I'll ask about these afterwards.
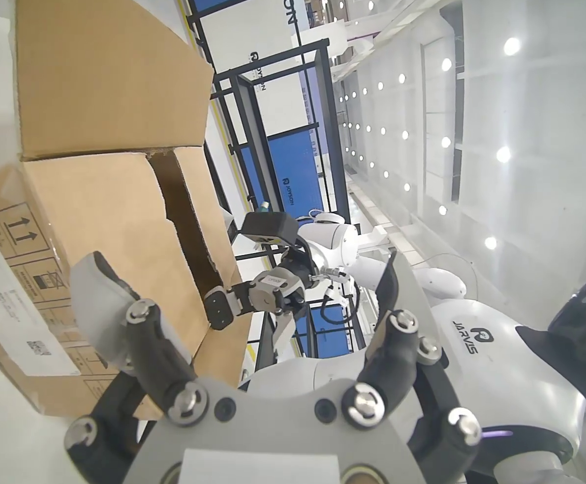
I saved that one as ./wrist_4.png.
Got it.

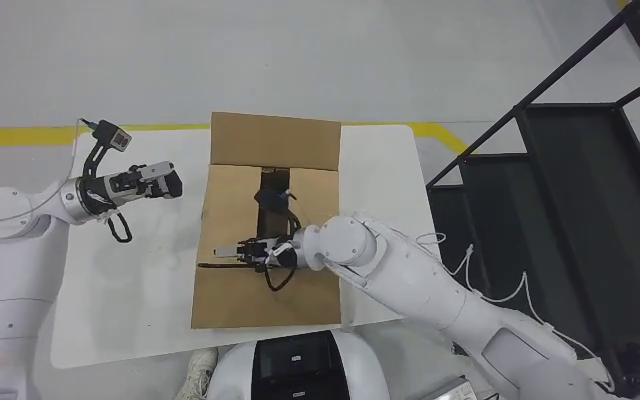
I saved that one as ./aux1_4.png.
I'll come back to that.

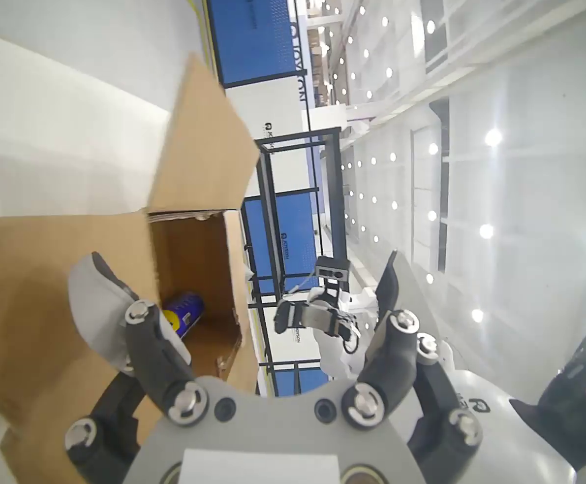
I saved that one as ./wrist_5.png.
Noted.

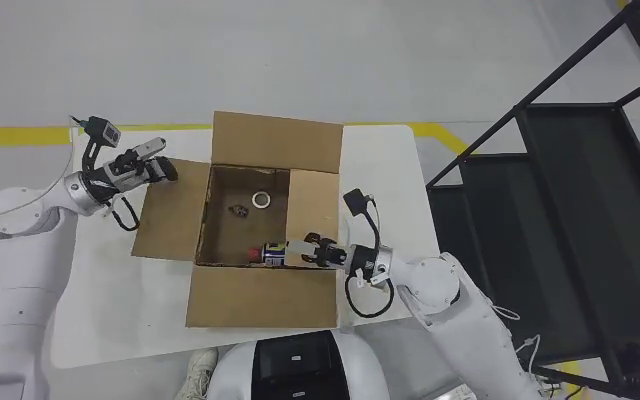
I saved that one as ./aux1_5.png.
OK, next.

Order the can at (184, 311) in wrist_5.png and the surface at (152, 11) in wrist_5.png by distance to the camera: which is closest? The can at (184, 311) in wrist_5.png is in front.
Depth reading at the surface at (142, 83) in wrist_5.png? Approximately 138 cm.
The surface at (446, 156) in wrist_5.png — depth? It's roughly 554 cm from the lens.
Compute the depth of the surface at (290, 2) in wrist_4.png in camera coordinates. It's 222 cm away.
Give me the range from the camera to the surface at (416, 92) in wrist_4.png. Close to 602 cm.
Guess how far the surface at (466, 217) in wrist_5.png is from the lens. Close to 530 cm.
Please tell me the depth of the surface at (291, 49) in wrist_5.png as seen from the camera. The camera is 262 cm from the surface at (291, 49) in wrist_5.png.
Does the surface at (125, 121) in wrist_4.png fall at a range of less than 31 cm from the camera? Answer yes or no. Yes
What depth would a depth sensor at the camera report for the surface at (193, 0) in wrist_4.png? Looks like 217 cm.
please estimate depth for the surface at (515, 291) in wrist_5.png Approximately 430 cm.
